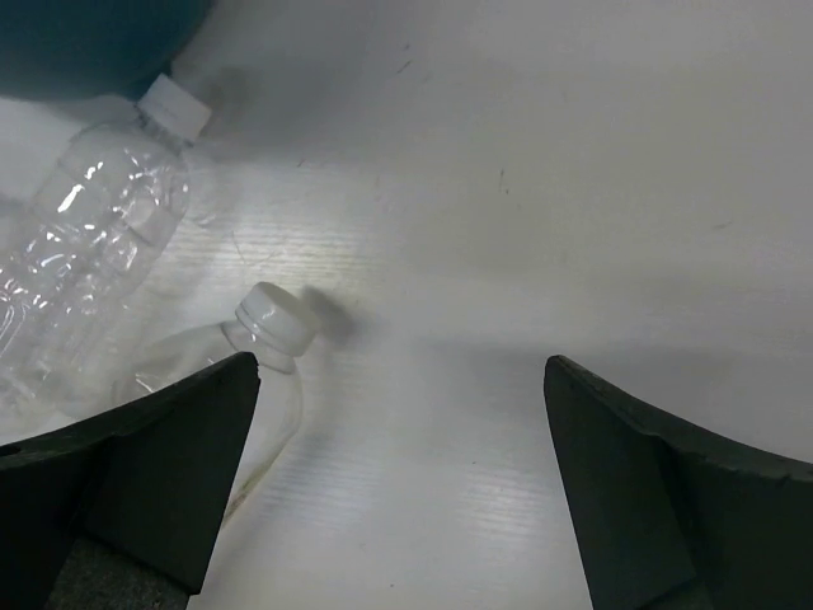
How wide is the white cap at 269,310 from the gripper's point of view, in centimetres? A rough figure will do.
Best guess: 4 centimetres.
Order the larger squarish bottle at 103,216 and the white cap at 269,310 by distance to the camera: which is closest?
Pretty sure it's the white cap.
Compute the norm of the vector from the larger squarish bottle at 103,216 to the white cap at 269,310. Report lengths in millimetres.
Looks like 147 millimetres.
